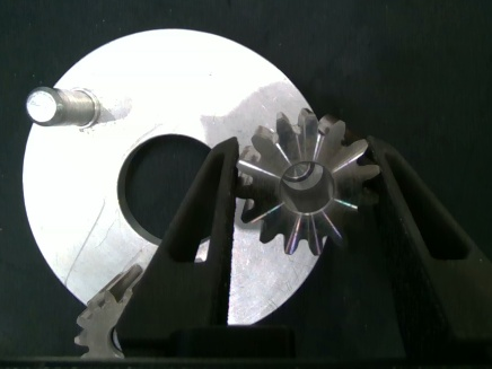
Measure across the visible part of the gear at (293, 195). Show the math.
Real size ≈ 4.2 cm
Opposite edges: (260, 240), (345, 126)
Apparent size = sqrt((345 - 260)^2 + (240 - 126)^2) = 142 px
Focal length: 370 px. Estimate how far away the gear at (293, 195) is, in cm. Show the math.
Depth = focal length * real size / apparent size = 370 * 4.2 / 142 = 10.9 cm
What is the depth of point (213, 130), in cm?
15.7
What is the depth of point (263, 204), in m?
0.104
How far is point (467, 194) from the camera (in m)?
0.159
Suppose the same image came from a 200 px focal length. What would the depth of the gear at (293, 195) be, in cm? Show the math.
Depth = focal length * real size / apparent size = 200 * 4.2 / 142 = 5.9 cm
